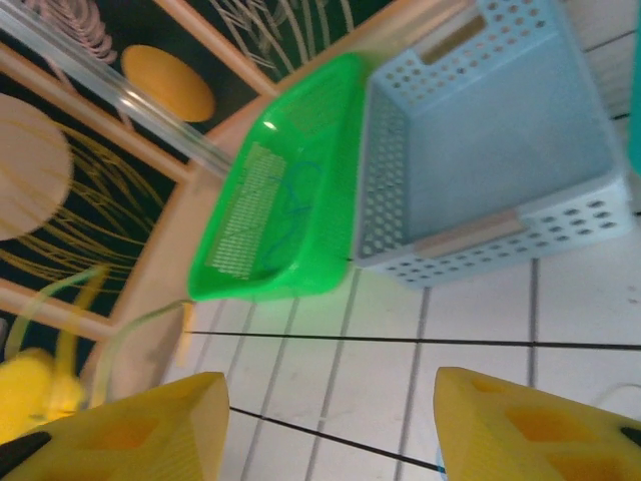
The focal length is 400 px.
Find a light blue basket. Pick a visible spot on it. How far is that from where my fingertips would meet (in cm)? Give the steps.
Where the fingertips would meet: at (329, 390), depth ≈ 9.3 cm
Light blue basket: at (493, 159), depth ≈ 40.3 cm
Ahead = object depth - fingertip depth = 40.3 - 9.3 = 31.0 cm
Right of the fingertips ≈ 17.5 cm
Down from the fingertips ≈ -12.1 cm
Distance = √(ahead² + right² + down²) = √(31.0² + 17.5² + (-12.1)²) = 37.6 cm
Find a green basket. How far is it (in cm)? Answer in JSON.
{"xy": [276, 239], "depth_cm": 63.9}
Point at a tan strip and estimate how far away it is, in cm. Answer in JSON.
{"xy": [92, 115], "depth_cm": 74.6}
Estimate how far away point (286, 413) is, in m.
0.44
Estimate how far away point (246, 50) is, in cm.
62.8
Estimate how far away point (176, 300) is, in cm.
80.7
